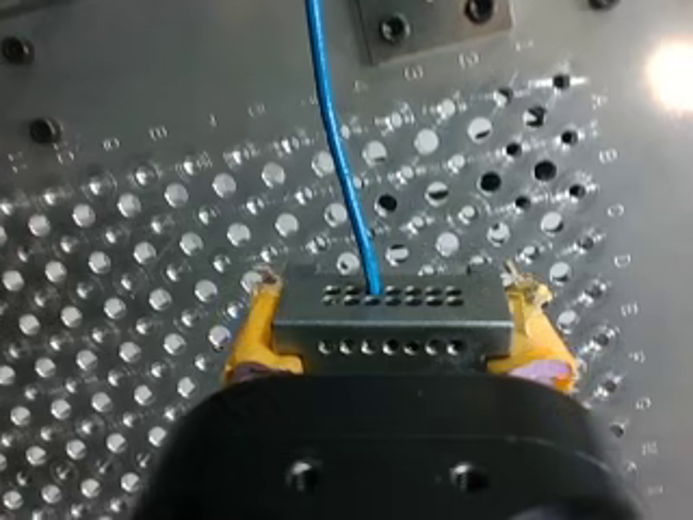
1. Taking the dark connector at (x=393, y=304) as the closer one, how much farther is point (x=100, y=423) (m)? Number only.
0.171
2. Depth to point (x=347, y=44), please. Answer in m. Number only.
0.241
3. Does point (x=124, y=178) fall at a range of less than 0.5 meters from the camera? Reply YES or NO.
YES
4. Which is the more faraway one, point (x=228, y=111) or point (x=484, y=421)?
point (x=228, y=111)
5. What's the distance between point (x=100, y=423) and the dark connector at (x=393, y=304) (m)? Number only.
0.215
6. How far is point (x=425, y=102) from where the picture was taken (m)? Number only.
0.242
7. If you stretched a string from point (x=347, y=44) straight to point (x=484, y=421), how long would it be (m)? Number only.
0.190
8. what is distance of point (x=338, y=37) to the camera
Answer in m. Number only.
0.241
